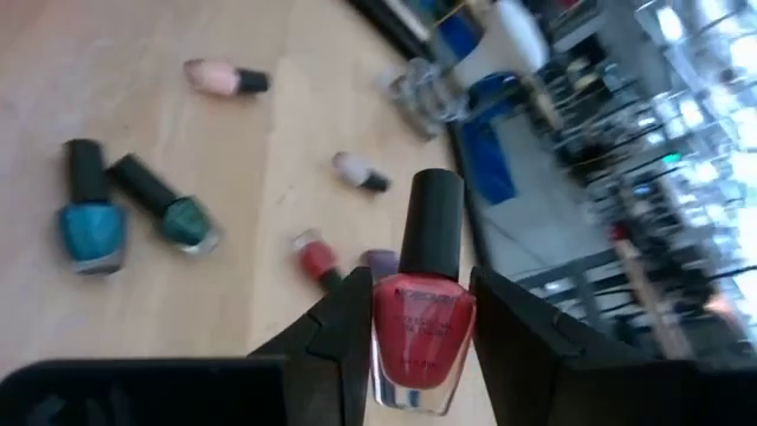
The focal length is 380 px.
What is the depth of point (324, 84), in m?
0.383
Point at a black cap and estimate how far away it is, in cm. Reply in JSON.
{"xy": [432, 223], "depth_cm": 9.9}
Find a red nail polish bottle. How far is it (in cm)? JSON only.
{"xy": [422, 322], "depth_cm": 8.6}
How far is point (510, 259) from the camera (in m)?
3.012
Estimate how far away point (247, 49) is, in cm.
31.4
